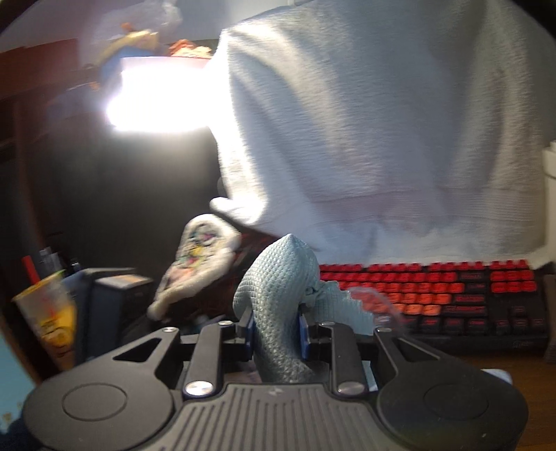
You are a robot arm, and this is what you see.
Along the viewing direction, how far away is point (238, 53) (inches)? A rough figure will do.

12 inches

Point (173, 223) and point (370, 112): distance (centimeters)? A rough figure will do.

37 centimeters

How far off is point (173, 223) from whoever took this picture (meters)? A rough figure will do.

0.45 meters

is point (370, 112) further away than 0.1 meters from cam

yes

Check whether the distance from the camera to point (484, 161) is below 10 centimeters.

no

